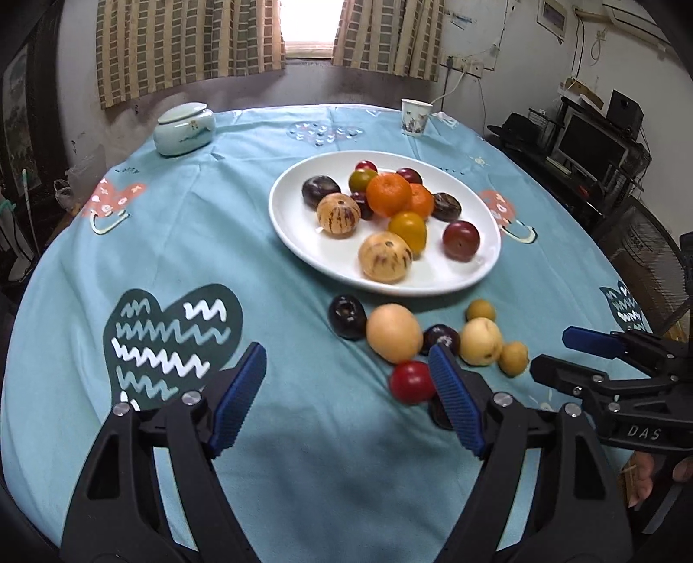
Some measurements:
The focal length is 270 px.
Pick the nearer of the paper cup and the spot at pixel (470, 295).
spot at pixel (470, 295)
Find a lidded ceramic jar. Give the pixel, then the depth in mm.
(184, 128), 372 millimetres
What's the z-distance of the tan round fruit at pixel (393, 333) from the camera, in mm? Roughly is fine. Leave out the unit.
170
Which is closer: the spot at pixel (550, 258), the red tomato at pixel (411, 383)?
red tomato at pixel (411, 383)
